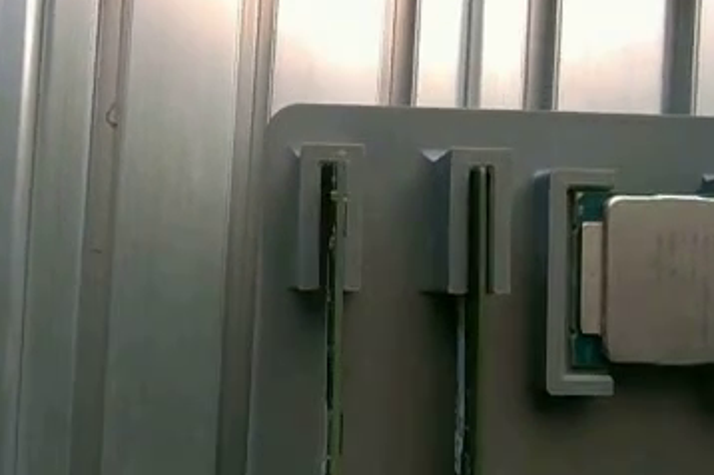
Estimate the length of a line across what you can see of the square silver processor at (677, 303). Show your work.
Actual span ≈ 4.3 cm
Endpoints: (677, 196), (677, 364)
Span in pixels = 364 - 196 = 168 px
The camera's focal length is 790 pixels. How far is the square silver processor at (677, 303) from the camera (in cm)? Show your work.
Depth = focal length * actual span / span in pixels = 790 * 4.3 / 168 = 20.2 cm
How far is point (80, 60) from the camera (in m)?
0.216
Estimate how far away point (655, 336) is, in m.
0.198
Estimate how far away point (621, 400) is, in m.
0.210
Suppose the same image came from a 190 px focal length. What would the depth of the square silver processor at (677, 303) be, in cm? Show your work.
Depth = focal length * actual span / span in pixels = 190 * 4.3 / 168 = 4.9 cm
